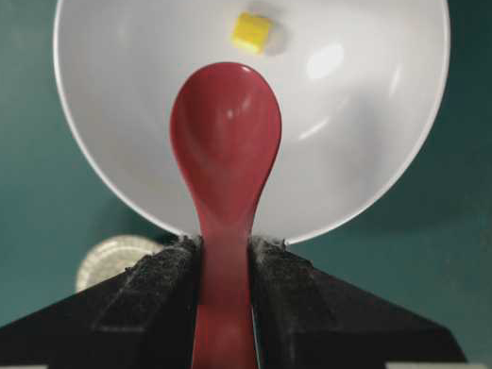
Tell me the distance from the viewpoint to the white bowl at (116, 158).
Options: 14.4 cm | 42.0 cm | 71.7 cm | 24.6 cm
24.6 cm
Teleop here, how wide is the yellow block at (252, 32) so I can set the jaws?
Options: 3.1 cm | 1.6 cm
1.6 cm
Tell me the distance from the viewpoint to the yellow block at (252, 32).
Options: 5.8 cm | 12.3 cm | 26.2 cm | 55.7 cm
26.2 cm
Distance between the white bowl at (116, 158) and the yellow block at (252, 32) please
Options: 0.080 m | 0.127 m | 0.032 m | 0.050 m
0.080 m
